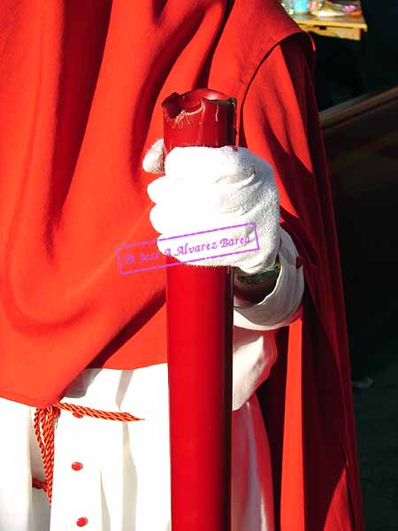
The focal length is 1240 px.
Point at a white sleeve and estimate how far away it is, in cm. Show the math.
Pixel: (279, 297)
Opposite edges: (255, 329), (297, 252)
Span in the image = √((297 - 255)² + (329 - 252)²) = 88 px
True span ≈ 7.8 cm
Distance from the camera = focal length · true span / span in the image = 1240 · 7.8 / 88 = 109.9 cm
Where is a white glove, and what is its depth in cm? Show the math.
Pixel: (215, 206)
Opposite edges: (146, 155), (277, 252)
Span in the image = √((277 - 146)² + (252 - 155)²) = 163 px
True span ≈ 12.3 cm
Distance from the camera = focal length · true span / span in the image = 1240 · 12.3 / 163 = 93.6 cm
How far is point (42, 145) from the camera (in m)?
1.14
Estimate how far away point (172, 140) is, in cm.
91.1
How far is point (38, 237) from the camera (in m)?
1.15
